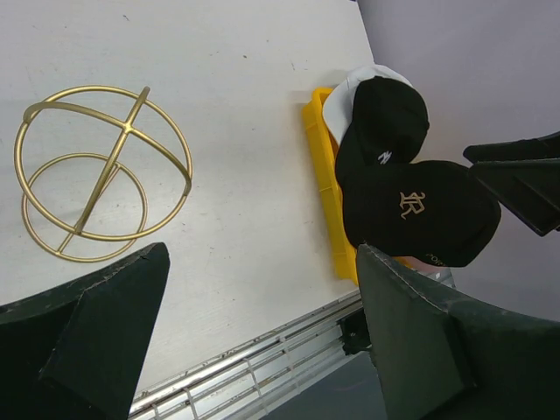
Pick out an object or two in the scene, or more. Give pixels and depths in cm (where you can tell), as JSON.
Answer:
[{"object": "black cap", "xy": [437, 219], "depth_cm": 52.9}, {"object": "black-and-white cap", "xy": [385, 114], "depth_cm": 60.2}, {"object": "yellow plastic mesh tray", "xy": [325, 175]}]

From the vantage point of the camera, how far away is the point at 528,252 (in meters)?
0.720

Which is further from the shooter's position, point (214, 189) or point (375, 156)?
point (375, 156)

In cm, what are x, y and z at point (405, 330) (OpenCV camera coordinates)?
(3.6, 3.2, 9.4)

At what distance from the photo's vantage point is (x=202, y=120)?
1.842ft

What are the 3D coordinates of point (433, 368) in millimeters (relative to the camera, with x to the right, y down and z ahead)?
(36, 35, 77)

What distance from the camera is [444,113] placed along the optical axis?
2.617 ft

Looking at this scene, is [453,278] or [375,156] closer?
[375,156]

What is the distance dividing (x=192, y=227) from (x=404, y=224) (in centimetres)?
33.7

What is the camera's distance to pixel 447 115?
795mm

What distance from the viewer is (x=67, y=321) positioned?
79 millimetres

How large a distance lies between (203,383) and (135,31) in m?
0.536

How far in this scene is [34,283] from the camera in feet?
1.318

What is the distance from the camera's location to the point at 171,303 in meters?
0.484

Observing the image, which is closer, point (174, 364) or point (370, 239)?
point (174, 364)

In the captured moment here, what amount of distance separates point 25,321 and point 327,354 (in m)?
0.620

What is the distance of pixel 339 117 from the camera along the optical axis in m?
0.630

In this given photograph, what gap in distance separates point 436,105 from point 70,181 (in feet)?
2.551
